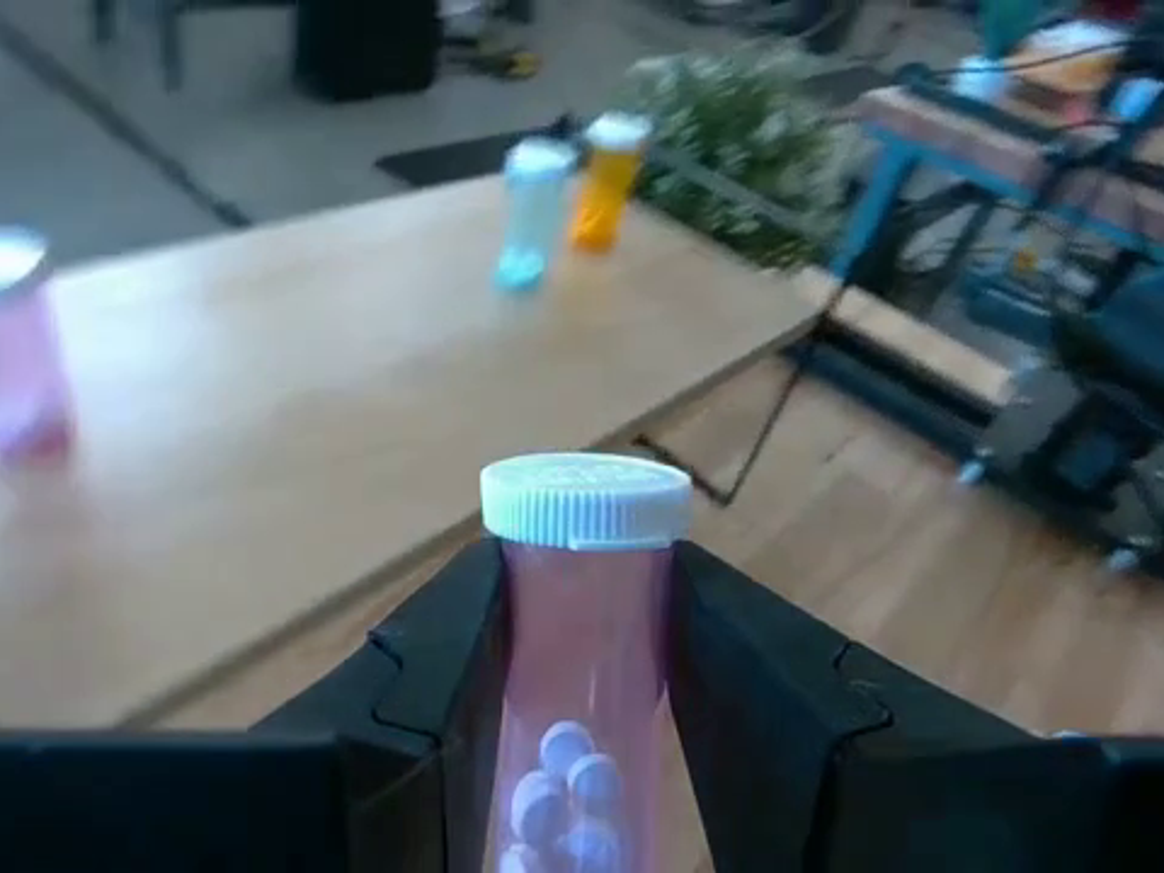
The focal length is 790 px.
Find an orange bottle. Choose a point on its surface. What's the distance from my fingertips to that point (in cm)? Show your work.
Where the fingertips would meet: at (596, 580), depth ≈ 11.0 cm
Orange bottle: at (619, 132), depth ≈ 38.1 cm
Forward = object depth - fingertip depth = 38.1 - 11.0 = 27.1 cm
Right of the fingertips ≈ 3.6 cm
Down from the fingertips ≈ -17.0 cm
Distance = √(forward² + right² + down²) = √(27.1² + 3.6² + (-17.0)²) = 32.2 cm
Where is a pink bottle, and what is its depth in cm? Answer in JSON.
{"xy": [585, 512], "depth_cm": 10.2}
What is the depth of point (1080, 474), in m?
0.557
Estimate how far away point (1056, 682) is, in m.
0.451
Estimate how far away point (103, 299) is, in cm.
30.5
